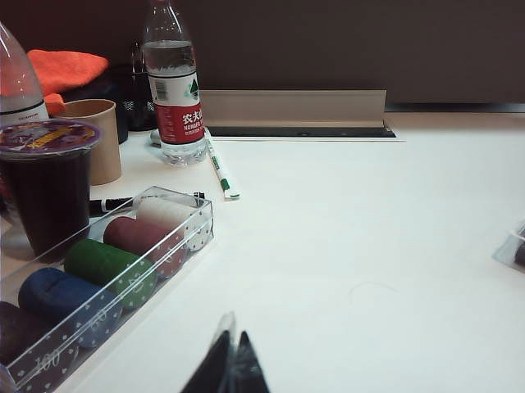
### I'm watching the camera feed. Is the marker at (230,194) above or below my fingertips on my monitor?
Above.

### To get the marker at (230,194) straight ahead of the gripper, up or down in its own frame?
Down.

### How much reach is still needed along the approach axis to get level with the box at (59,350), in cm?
9.5 centimetres.

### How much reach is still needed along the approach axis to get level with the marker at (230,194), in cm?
33.1 centimetres.

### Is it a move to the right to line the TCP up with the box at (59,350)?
No.

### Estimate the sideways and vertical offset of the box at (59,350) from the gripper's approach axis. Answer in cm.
Left: 12.5 centimetres, down: 12.1 centimetres.

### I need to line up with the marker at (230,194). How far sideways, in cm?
Left: 4.1 centimetres.

